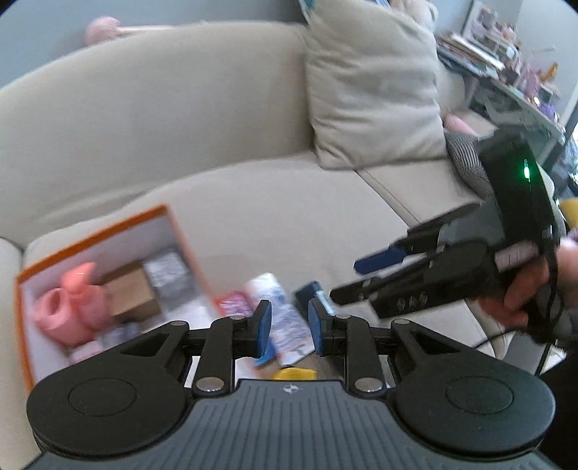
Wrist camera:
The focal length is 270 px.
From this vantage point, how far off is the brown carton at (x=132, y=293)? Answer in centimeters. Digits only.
24.7
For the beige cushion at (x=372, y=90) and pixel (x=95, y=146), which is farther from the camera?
beige cushion at (x=372, y=90)
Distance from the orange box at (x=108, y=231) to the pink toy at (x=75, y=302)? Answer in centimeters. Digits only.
8.1
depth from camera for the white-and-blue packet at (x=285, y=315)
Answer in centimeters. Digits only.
29.0
